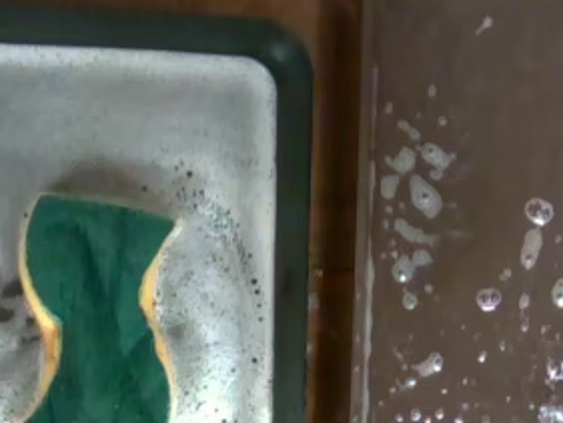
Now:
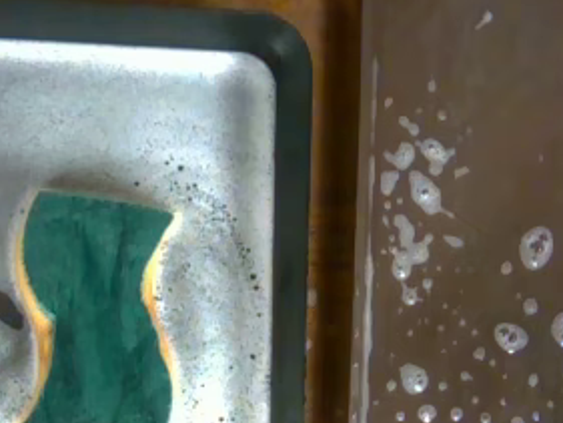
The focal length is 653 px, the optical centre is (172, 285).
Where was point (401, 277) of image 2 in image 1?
[402, 281]
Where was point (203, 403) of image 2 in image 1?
[206, 405]
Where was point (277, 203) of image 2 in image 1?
[278, 207]
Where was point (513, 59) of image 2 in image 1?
[513, 63]
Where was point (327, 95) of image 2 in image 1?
[327, 100]
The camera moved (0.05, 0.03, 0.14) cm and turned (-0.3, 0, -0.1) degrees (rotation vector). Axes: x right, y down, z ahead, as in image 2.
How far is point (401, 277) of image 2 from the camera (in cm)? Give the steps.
Same point in image 1: (402, 281)
Lens distortion: small
Corrected for the turn = (402, 281) rotated by (0.3, 0, 0.1) degrees = (402, 278)
Parallax in x = 402 - 401 = 1 px, too small to triangulate
Estimated depth: about 33.8 cm
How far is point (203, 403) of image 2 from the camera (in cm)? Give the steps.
Same point in image 1: (206, 405)
Lens distortion: small
Corrected for the turn = (206, 405) rotated by (0.3, 0, 0.1) degrees = (206, 402)
Parallax in x = 206 - 203 = 3 px, too small to triangulate
Estimated depth: about 31.9 cm
